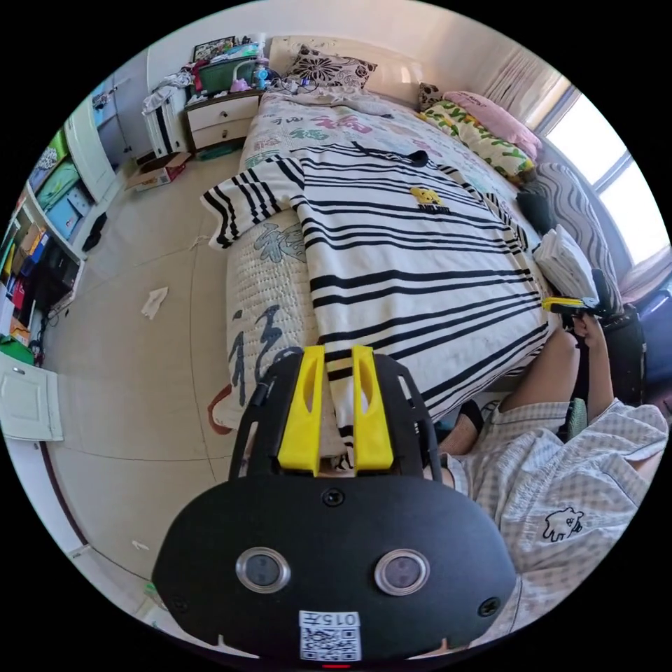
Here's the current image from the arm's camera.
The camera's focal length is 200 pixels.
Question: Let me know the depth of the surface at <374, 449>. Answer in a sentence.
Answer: From where the picture was taken, the surface at <374, 449> is about 64 mm away.

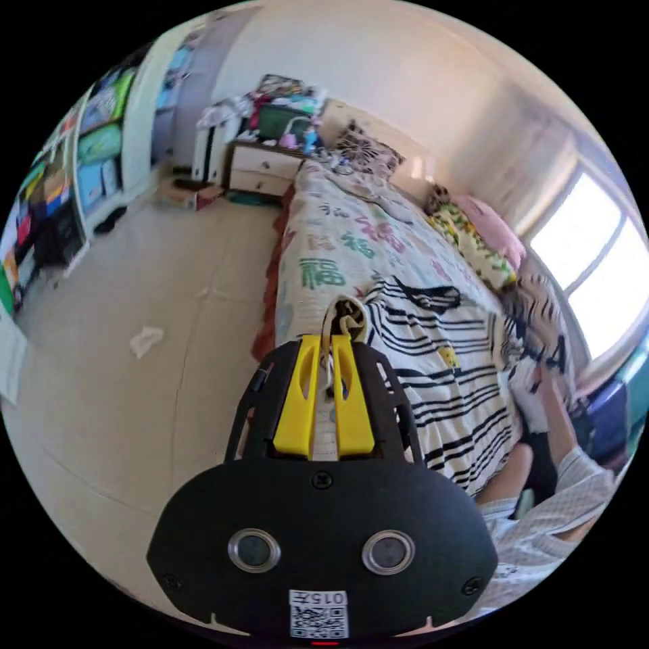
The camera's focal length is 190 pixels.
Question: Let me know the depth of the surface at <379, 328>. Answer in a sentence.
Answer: From where the picture was taken, the surface at <379, 328> is about 332 mm away.

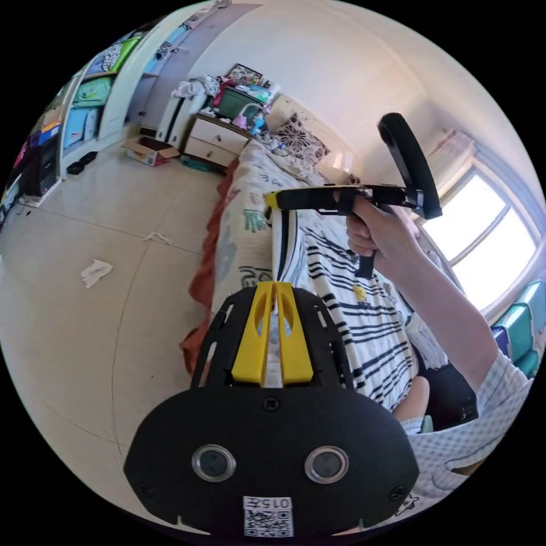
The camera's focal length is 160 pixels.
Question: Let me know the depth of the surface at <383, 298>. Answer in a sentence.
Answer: From where the picture was taken, the surface at <383, 298> is about 564 mm away.

